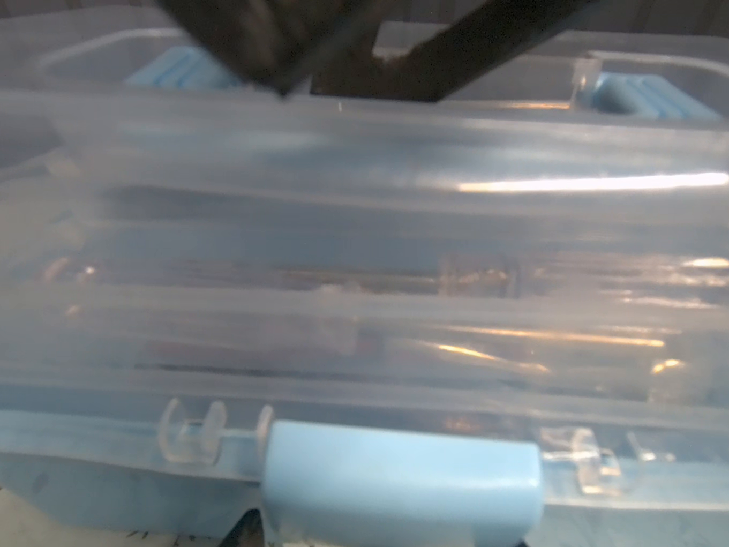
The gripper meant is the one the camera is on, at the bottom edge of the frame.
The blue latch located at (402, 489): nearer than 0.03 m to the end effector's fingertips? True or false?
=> false
